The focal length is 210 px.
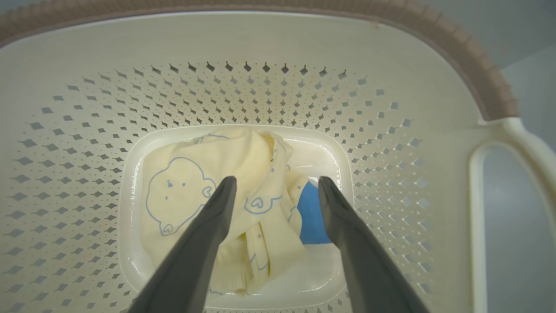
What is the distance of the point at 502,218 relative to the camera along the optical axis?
0.257 m

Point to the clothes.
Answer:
(195, 191)

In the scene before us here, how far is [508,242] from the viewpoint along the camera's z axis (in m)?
0.254

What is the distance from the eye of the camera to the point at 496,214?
25.8 cm

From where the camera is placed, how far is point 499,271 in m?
0.248

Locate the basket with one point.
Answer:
(260,52)

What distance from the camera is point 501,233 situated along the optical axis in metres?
0.255
